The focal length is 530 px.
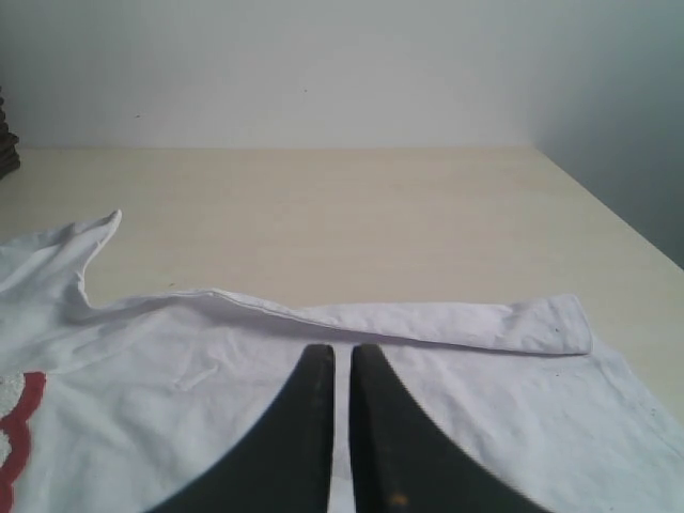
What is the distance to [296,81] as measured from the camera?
65.3 cm

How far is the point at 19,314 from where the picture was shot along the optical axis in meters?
0.391

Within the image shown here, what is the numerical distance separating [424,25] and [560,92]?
0.694ft

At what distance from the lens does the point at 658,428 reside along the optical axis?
13.24 inches

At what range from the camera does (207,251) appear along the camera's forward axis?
0.482 m

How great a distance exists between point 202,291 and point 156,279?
48 mm

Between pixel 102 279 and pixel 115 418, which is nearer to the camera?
pixel 115 418

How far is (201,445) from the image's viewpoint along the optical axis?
304mm

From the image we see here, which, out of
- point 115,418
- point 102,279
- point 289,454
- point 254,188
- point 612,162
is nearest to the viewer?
point 289,454

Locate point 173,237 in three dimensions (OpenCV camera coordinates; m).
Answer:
(-0.157, 0.002, 0.498)

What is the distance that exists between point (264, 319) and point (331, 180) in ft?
0.873

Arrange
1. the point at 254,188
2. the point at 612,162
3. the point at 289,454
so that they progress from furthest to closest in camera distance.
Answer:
the point at 612,162, the point at 254,188, the point at 289,454

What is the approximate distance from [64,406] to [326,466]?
0.940ft

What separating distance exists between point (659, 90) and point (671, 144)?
9.9 cm

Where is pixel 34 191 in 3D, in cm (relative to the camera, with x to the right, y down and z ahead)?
(-32.5, -4.7, 56.6)

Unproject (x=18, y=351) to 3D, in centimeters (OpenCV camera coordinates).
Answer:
(-21.7, 7.8, 35.9)

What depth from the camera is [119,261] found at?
0.460m

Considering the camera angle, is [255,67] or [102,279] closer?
[102,279]

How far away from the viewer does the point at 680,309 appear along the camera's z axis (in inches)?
17.68

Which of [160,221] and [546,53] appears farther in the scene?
[546,53]

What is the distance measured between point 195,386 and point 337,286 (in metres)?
0.148

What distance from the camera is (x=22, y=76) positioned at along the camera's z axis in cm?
61.6

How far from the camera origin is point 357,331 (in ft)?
1.302
